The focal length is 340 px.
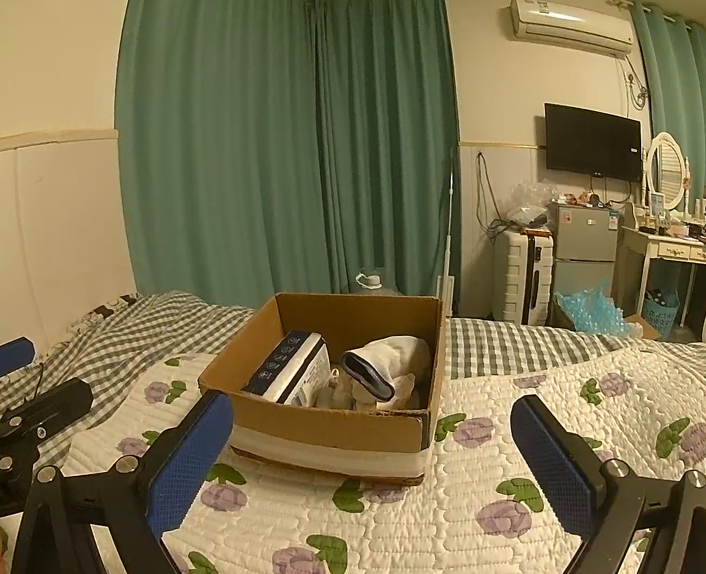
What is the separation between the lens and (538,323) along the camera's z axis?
165.7 centimetres

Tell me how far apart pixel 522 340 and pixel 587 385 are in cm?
13.8

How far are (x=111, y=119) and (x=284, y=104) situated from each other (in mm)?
1163

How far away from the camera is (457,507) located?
240 millimetres

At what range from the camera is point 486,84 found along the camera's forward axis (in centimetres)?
171.5

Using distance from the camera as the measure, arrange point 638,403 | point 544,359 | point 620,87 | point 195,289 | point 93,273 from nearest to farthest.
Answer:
point 638,403, point 544,359, point 93,273, point 195,289, point 620,87

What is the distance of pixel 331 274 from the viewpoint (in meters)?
2.38

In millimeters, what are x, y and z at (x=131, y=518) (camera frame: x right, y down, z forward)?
(-46, 46, 45)

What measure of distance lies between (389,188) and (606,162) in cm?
146.6

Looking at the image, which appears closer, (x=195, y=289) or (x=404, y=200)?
(x=195, y=289)

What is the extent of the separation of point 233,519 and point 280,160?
1.69 m

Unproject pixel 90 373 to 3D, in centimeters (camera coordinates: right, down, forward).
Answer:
(-40.0, 12.5, 38.2)

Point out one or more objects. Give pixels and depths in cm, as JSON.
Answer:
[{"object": "white quilt", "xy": [428, 542], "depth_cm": 21.4}]

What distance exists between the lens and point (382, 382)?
1.020ft

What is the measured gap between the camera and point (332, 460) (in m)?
0.27

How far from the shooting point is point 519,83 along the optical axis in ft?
5.37

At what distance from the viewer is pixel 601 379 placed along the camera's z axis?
13.23 inches

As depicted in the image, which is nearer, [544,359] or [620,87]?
[544,359]
